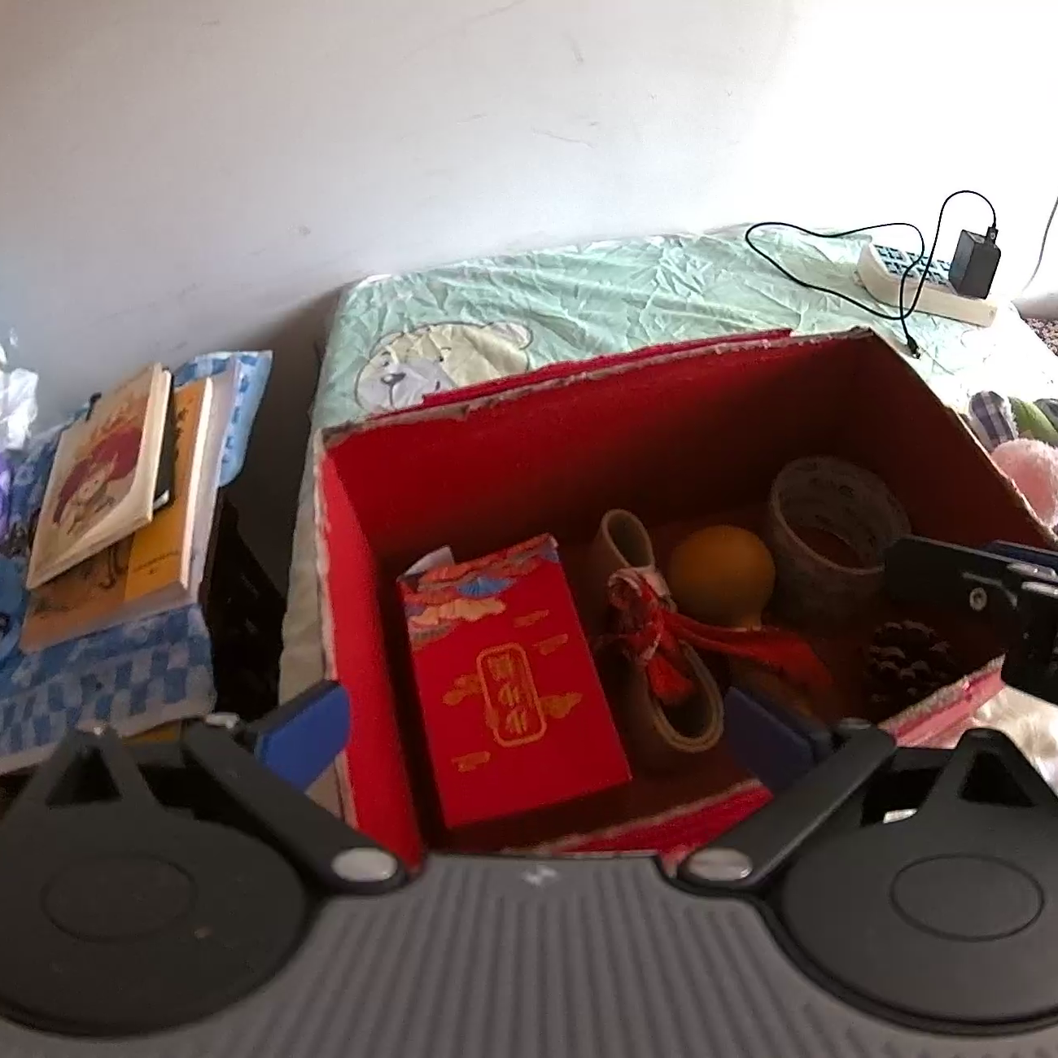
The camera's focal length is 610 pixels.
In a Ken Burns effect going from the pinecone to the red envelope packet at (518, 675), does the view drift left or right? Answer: left
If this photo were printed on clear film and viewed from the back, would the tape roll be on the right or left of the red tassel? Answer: left
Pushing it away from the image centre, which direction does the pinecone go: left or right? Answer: right
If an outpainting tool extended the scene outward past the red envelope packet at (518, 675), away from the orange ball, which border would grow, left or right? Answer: left
